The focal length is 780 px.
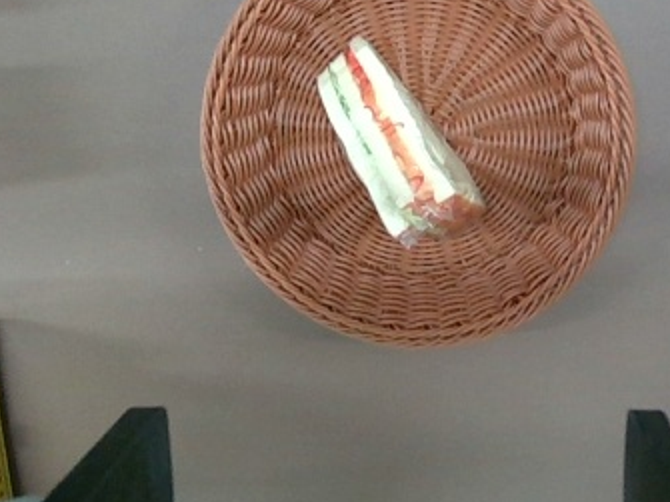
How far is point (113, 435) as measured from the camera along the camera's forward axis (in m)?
0.146

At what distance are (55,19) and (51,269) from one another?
0.192m

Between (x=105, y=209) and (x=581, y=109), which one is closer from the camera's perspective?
(x=581, y=109)

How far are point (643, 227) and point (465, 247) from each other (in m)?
0.136

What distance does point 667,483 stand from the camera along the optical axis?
4.56 inches

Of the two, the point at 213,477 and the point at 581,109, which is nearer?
the point at 581,109

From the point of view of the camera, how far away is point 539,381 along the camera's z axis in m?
0.610

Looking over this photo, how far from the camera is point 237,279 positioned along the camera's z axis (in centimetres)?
62.7

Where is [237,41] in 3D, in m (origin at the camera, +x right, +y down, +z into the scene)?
(-0.064, -0.139, 0.517)

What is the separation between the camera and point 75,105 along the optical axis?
60.9cm

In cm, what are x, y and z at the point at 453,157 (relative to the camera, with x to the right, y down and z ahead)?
(7.8, -6.2, 50.2)

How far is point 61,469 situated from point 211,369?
157 mm

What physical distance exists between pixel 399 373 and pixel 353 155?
0.209m

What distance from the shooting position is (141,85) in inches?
23.47

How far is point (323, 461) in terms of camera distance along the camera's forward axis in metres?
0.659

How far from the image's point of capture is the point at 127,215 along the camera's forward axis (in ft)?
2.057

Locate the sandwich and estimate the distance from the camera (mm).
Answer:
(399,149), 473 mm

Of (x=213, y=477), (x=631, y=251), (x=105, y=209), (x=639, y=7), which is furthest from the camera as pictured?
(x=213, y=477)
